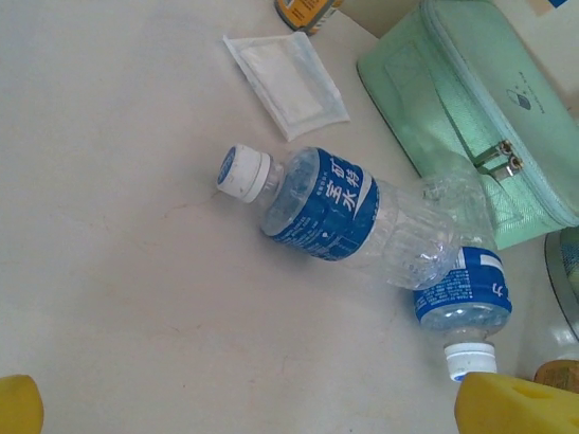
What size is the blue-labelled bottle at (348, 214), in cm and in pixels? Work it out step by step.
True size ≈ 16.2 cm
Edges: (223, 164), (456, 258)
Size in the image = √((456 - 223)² + (258 - 164)²) = 251 px
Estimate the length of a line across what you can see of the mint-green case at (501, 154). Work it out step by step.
True size ≈ 23.5 cm
Edges: (408, 14), (552, 230)
Size in the image = √((552 - 408)² + (230 - 14)²) = 260 px
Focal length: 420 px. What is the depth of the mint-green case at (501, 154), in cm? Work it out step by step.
Depth = focal length × true size / size in the image = 420 × 23.5 / 260 = 38.0 cm
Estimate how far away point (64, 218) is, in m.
0.207
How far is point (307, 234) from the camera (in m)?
0.241
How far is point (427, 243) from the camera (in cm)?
26.1
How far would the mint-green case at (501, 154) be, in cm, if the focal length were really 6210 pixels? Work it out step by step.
Depth = focal length × true size / size in the image = 6210 × 23.5 / 260 = 561.3 cm
